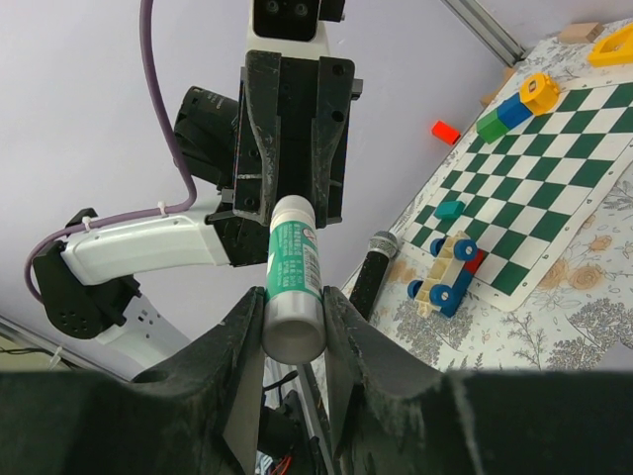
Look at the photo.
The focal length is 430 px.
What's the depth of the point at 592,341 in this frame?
38.0cm
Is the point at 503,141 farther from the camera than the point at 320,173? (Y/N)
Y
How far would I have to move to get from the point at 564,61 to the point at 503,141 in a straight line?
15.0cm
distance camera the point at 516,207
56.4cm
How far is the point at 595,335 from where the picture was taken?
38.1cm
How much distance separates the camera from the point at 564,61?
67.3cm
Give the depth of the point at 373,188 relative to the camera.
89.3cm
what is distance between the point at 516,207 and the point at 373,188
36.4cm
